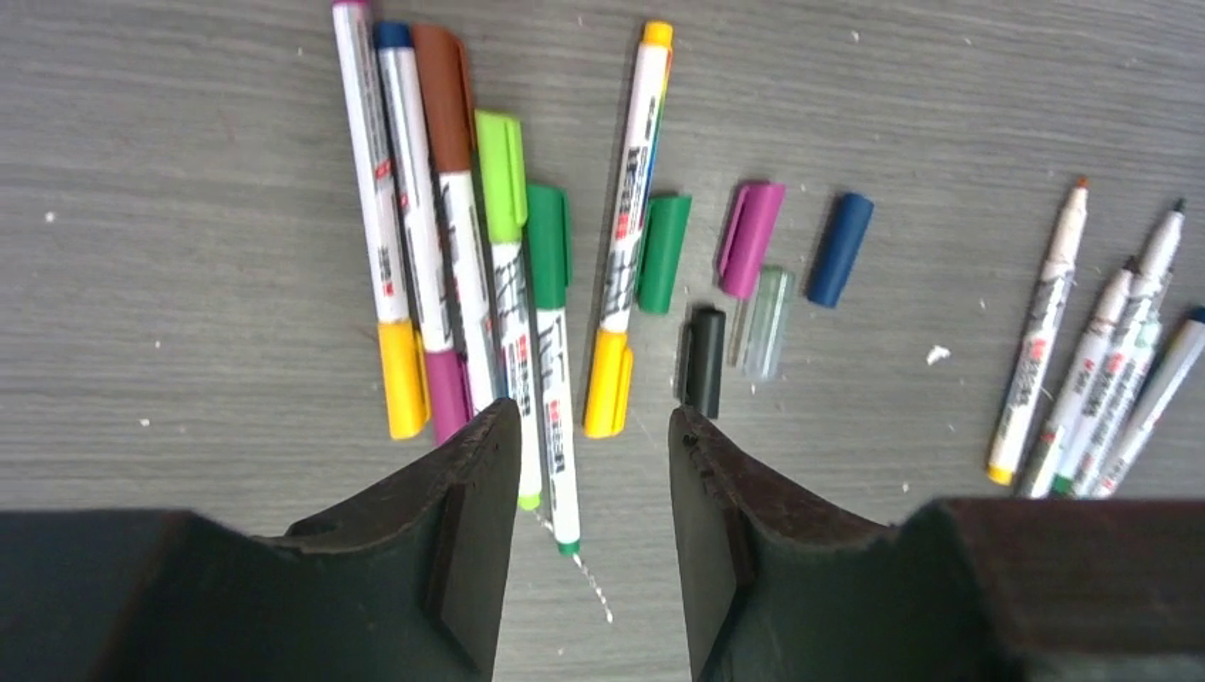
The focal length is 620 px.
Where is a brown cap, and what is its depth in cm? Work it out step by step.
Position in the image: (441, 57)
Opposite edges: (422, 100), (471, 92)
Apparent size = √((471 − 422)² + (100 − 92)²) = 50 px
Actual size ≈ 1.5 cm
Distance = focal length × actual size / apparent size = 620 × 1.5 / 50 = 18.6 cm
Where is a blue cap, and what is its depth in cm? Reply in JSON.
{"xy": [391, 29], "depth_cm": 17.4}
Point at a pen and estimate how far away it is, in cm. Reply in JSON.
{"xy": [408, 411], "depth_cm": 20.7}
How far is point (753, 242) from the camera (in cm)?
21.4
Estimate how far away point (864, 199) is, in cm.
21.6
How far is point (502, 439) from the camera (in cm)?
12.0
